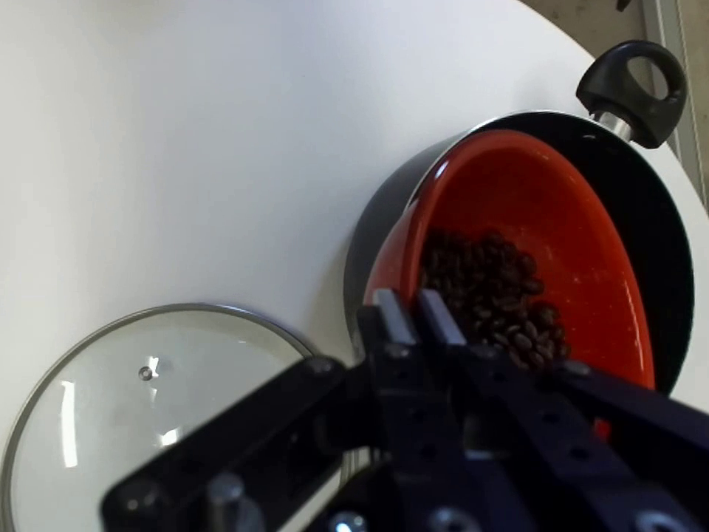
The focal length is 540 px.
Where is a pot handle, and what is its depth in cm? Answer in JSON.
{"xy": [638, 115], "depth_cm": 38.5}
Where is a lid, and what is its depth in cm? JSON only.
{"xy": [168, 364], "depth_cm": 39.2}
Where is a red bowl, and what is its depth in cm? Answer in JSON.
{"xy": [503, 185], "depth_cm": 21.8}
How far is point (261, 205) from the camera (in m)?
0.414
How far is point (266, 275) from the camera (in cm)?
41.4
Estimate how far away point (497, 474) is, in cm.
9.3
